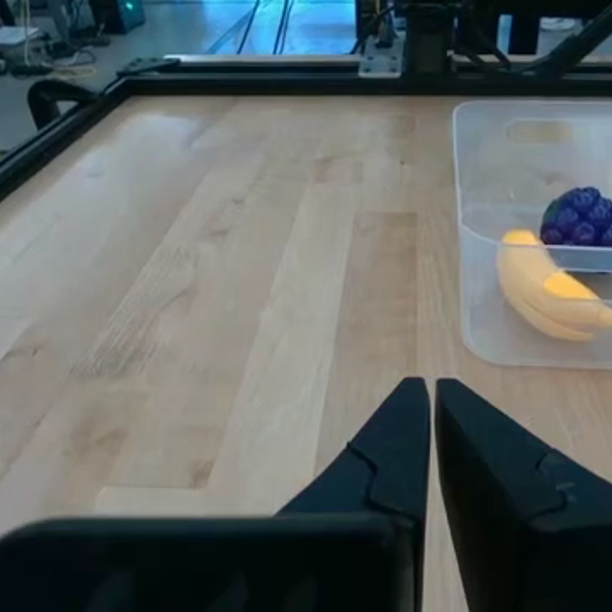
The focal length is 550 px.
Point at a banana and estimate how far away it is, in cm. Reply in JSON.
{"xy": [551, 298], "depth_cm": 26.1}
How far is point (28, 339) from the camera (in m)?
0.319
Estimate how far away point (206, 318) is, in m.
0.333
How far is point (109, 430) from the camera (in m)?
0.266
